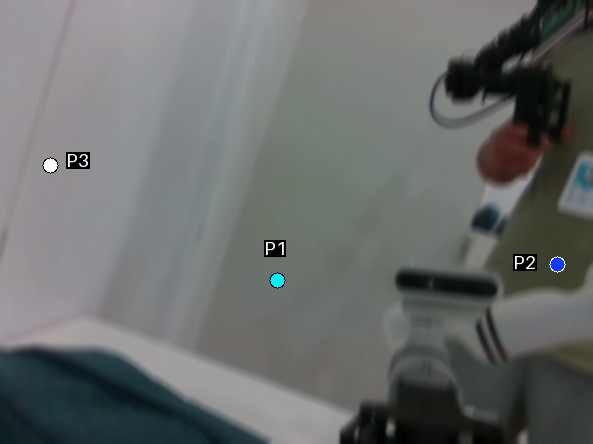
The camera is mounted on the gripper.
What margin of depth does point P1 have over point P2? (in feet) 2.3ft
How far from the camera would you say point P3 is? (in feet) 2.1ft
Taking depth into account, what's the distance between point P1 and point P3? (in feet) 3.2ft
